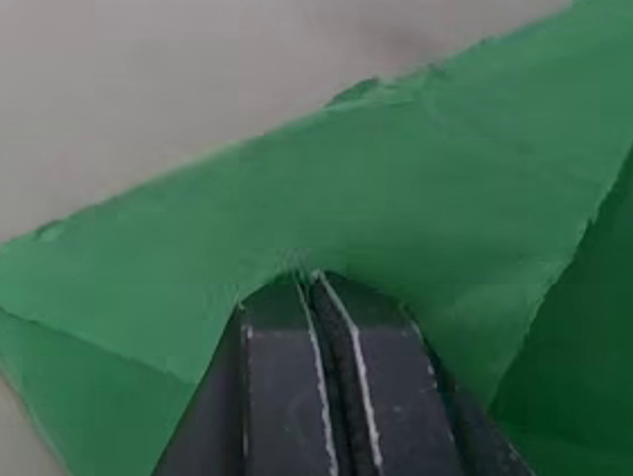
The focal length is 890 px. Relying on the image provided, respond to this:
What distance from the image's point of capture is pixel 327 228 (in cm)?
10.2

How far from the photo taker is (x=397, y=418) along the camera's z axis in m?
0.066

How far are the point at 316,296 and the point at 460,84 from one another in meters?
0.033

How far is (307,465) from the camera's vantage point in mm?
63

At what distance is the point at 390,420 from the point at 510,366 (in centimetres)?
4.7

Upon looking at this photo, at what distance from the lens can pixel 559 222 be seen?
98mm

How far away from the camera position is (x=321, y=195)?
103 millimetres

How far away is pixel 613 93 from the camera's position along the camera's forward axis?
0.308ft

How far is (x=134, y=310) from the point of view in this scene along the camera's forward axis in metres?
0.109

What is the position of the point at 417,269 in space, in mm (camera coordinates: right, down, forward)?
(11, 4, 101)

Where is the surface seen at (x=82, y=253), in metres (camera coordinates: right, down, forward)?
(-0.031, 0.002, 0.114)

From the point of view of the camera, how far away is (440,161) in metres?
0.099

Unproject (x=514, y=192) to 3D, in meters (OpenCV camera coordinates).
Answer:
(0.021, -0.005, 0.099)

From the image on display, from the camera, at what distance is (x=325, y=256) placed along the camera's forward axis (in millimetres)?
102

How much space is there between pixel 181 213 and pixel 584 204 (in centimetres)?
4.7
